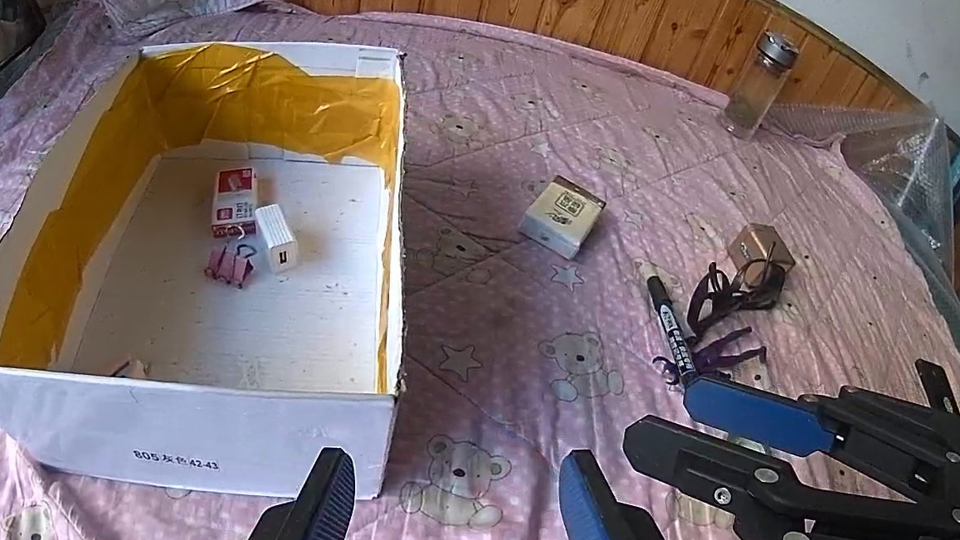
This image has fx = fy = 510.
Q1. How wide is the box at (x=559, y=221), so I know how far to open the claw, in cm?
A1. 5.3

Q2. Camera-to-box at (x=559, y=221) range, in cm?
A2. 41.7

